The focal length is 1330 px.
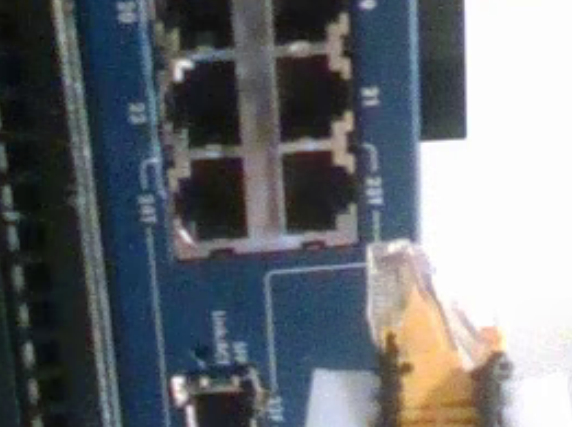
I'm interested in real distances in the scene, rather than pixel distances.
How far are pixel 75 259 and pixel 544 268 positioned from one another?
3.929 m

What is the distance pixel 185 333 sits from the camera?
195 mm

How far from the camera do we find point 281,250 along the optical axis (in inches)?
7.51

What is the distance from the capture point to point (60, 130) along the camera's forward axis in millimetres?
170

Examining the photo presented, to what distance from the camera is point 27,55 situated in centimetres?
16.6

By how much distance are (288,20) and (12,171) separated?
0.040 metres

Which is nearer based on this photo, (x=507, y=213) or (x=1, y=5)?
(x=1, y=5)

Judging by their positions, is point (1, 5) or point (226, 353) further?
point (226, 353)

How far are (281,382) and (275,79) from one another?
47mm

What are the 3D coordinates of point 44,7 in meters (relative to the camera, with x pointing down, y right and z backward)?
(-0.025, -0.029, -0.164)

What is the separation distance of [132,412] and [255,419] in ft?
0.058

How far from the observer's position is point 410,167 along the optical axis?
18.6 centimetres

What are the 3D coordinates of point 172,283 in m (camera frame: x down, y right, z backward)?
(0.010, -0.016, -0.191)

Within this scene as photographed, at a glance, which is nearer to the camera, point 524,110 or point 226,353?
point 226,353

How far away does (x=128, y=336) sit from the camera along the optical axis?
0.635 feet

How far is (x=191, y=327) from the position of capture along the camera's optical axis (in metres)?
0.194

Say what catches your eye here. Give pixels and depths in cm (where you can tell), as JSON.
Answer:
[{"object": "small clear plug", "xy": [399, 301]}, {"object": "blue network switch", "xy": [136, 296], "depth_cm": 19.1}]

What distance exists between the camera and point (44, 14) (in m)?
0.164
